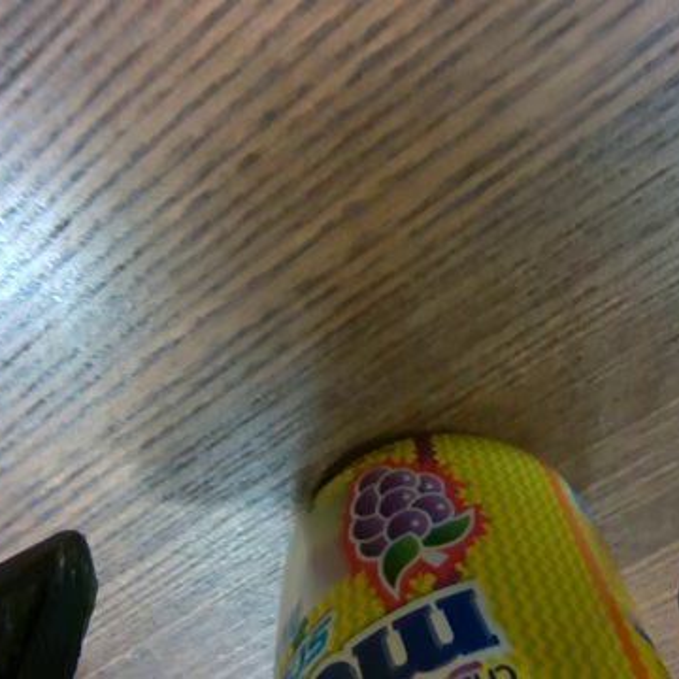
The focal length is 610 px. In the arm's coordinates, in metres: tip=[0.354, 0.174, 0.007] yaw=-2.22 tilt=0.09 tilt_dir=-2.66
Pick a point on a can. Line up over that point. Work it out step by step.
Can: pixel (455, 583)
Where the gripper would land: (379, 479)
Offset right in the picture: about 0.009 m
Offset up in the picture: about 0.008 m (measured parallel to the ground, though from here the point appears below the landing spot)
Picture right, in the arm's axes = (cos(yaw), sin(yaw)) = (cos(-2.22), sin(-2.22)) = (-0.605, -0.797)
Picture up, in the arm's axes = (-sin(yaw), cos(yaw)) = (0.797, -0.605)
Move = offset right * picture right + offset up * picture up = 0.009 * (-0.605, -0.797) + 0.008 * (0.797, -0.605) = (0.001, -0.012) m
Goal = tip + move = (0.354, 0.174) + (0.001, -0.012) = (0.355, 0.162) m
Distance to move = sqrt(0.001^2 + (-0.012)^2) = 0.012 m
Lined up before the move (within 0.02 m)? 0.012 < 0.02, so yes
